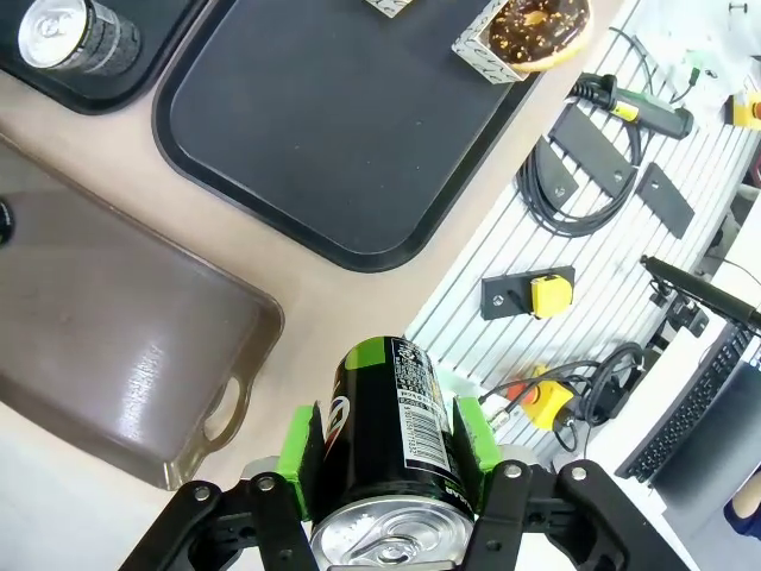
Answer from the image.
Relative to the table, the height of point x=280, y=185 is 0.0 centimeters.
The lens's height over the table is 36.2 centimeters.
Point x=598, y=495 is 31.1 centimeters above the table.
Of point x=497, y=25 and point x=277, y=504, point x=497, y=25 is lower.
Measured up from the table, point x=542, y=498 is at 30.2 centimeters.
